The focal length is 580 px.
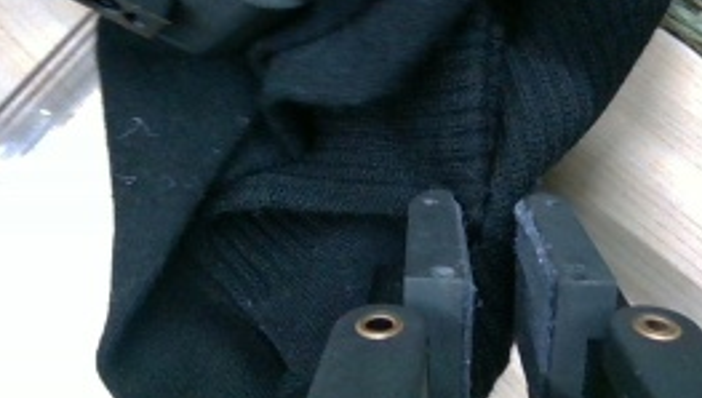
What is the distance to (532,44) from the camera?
92 millimetres

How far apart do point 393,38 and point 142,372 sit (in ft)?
0.229

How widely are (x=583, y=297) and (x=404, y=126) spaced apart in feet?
0.141

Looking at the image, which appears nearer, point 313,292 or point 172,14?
point 172,14

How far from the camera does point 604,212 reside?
0.131 meters

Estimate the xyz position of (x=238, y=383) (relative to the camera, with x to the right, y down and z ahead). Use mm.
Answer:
(-19, 32, 105)

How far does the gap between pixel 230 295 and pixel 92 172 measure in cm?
7.3

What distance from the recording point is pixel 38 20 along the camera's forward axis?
0.565 ft

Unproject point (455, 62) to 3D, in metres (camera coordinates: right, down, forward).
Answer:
(0.017, -0.022, 0.091)

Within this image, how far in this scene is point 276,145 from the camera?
0.338 feet

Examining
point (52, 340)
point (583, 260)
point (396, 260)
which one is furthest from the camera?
point (52, 340)

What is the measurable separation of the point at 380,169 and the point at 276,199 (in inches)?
0.72

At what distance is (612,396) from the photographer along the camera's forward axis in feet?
0.209

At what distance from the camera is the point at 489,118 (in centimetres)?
9.1

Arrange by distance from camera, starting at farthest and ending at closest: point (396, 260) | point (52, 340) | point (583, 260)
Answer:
point (52, 340) > point (396, 260) > point (583, 260)

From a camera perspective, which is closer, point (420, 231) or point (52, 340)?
point (420, 231)

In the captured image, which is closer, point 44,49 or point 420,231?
point 420,231

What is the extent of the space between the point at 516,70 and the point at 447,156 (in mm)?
18

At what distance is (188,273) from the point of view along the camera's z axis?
10.9 centimetres

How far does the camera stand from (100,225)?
0.515 ft

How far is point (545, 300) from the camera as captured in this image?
72mm

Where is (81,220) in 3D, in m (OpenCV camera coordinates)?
(-0.067, 0.005, 0.158)

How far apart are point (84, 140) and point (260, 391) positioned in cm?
9.2
